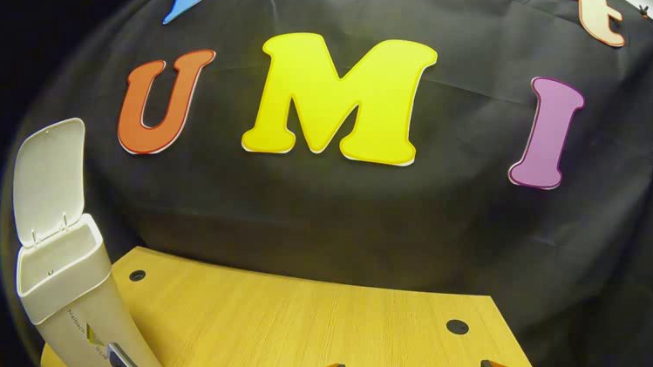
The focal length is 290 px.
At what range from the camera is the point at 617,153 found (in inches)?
16.46

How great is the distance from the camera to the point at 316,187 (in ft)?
1.879

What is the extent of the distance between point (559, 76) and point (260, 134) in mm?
679

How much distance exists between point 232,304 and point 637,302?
39.47 inches

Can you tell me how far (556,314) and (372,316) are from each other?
2.035ft

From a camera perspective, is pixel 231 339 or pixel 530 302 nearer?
pixel 231 339

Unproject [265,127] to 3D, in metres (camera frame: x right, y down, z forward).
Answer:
(-0.130, -0.132, 0.559)

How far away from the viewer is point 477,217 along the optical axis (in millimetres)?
539

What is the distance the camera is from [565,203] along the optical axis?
486 millimetres

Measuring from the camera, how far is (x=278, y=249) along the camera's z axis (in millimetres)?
626

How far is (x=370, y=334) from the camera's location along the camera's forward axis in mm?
461

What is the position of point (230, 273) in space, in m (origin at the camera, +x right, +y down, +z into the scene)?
(-0.260, 0.237, 0.656)

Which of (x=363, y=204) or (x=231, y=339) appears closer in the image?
(x=231, y=339)

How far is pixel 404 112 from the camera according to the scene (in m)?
0.520

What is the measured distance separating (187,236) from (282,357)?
0.430m

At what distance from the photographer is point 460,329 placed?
0.466 metres
